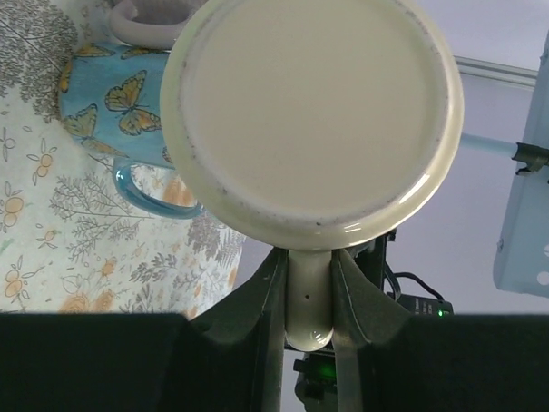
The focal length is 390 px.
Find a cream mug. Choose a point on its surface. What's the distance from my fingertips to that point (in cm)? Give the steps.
Where the fingertips would meet: pixel (311, 247), depth: about 14.9 cm
Cream mug: pixel (311, 87), depth: about 10.8 cm
Ahead = object depth - fingertip depth = 10.8 - 14.9 = -4.1 cm
Right of the fingertips: about 0.1 cm
Down from the fingertips: about -4.9 cm
Distance = sqrt(ahead^2 + right^2 + down^2) = sqrt((-4.1)^2 + 0.1^2 + (-4.9)^2) = 6.4 cm
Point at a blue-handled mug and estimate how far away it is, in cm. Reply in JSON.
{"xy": [111, 73], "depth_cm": 25.8}
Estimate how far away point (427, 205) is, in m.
0.860
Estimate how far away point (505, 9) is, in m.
0.699
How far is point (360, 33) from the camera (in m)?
0.109
